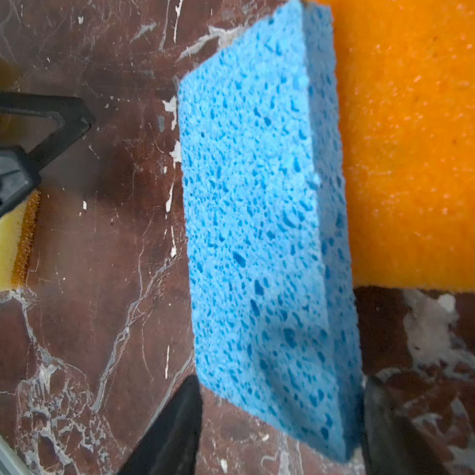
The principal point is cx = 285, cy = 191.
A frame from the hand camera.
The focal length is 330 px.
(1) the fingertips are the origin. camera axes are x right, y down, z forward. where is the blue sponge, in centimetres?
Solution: (-0.4, -6.6, 0.9)
